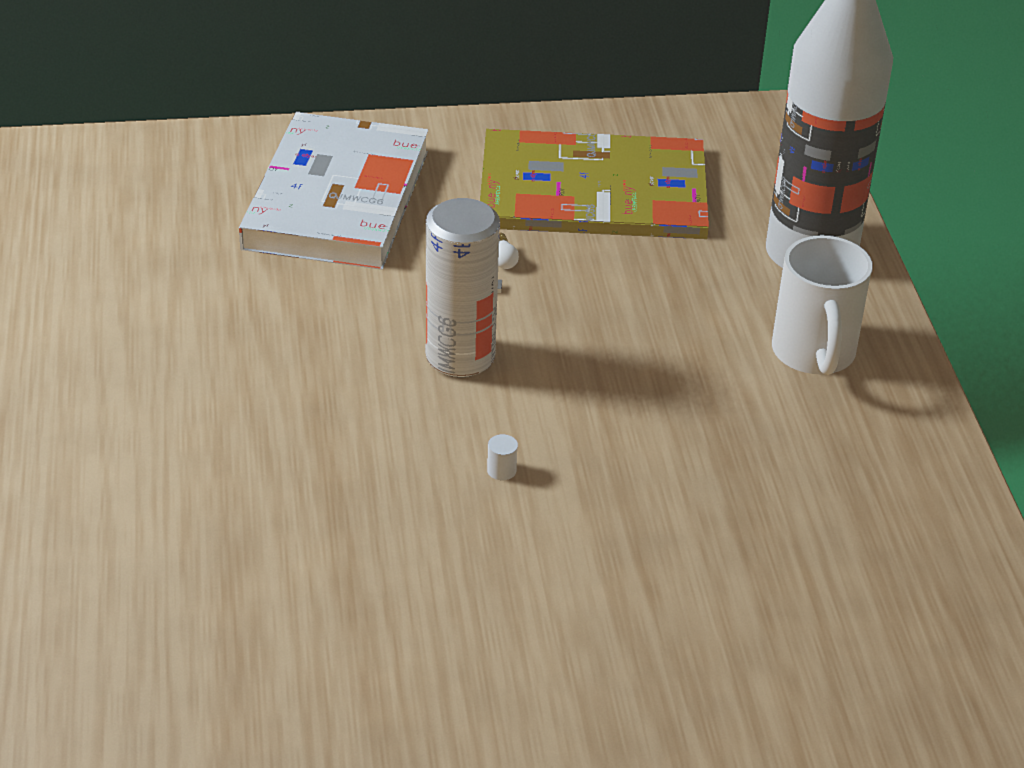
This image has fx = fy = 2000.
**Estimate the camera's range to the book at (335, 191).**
1.65 m

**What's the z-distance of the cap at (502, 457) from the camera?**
1.41 m

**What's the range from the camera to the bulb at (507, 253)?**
1.60 m

